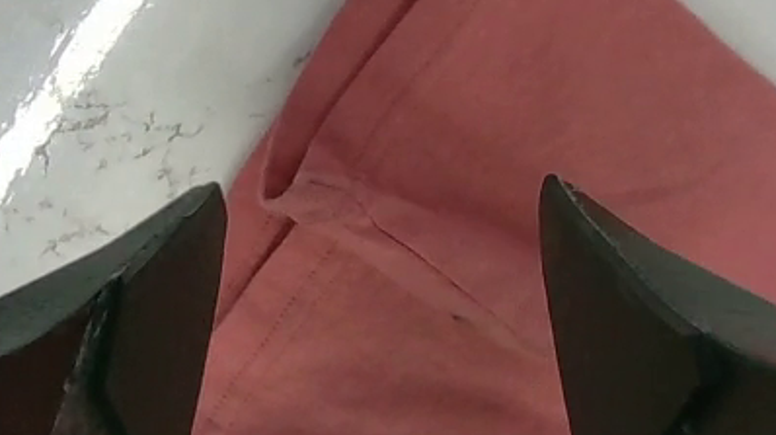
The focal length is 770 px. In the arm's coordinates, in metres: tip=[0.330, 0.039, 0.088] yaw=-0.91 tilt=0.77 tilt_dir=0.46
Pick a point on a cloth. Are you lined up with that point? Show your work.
Cloth: pixel (383, 422)
Spot straight below the gripper: (333, 144)
Offset right in the image ≈ 0.017 m
Offset up in the image ≈ -0.094 m
Image right, in the arm's axes = (cos(yaw), sin(yaw)) = (cos(-0.91), sin(-0.91)) = (0.614, -0.790)
Image up, in the arm's axes = (-sin(yaw), cos(yaw)) = (0.790, 0.614)
Move = offset right × image right + offset up × image up = 0.017 × (0.614, -0.790) + (-0.094) × (0.790, 0.614) = (-0.064, -0.071) m
Target = tip + move = (0.330, 0.039) + (-0.064, -0.071) = (0.266, -0.032) m
Distance to move = √((-0.064)² + (-0.071)²) = 0.096 m
Lined up (within 0.02 m)? 0.096 ≥ 0.02, so no
